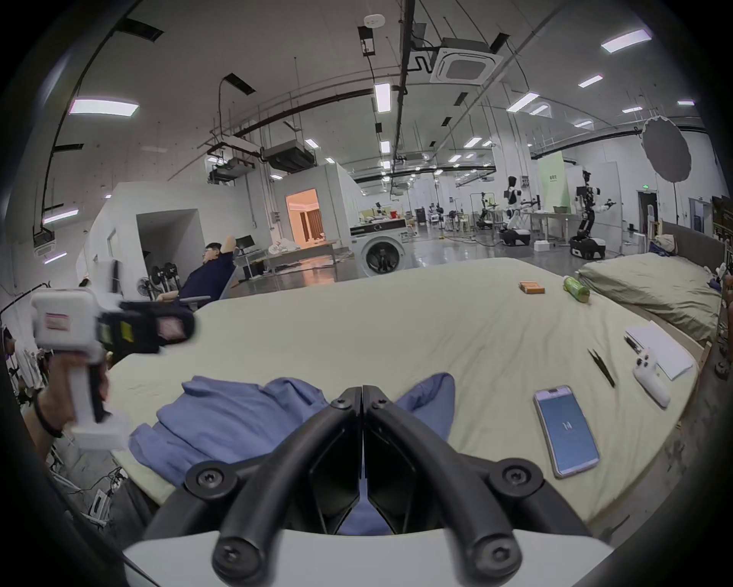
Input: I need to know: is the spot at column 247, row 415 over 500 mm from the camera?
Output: No
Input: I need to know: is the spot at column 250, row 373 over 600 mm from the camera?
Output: No
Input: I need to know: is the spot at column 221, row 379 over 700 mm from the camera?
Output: No
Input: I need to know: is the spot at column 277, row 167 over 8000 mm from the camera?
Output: No
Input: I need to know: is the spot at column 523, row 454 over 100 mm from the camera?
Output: Yes
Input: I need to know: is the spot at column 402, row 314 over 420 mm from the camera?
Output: Yes
